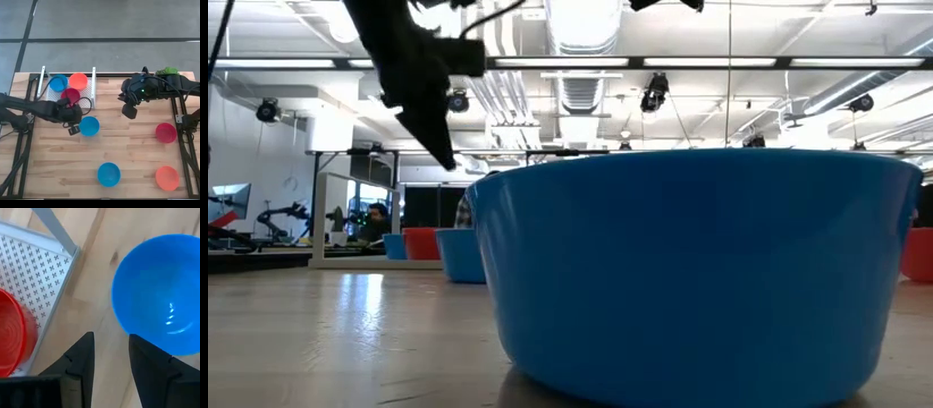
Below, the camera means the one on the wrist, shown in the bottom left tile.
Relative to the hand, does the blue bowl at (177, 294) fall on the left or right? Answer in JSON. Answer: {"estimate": "right"}
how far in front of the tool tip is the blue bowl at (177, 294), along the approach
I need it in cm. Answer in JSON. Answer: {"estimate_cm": 11.1}
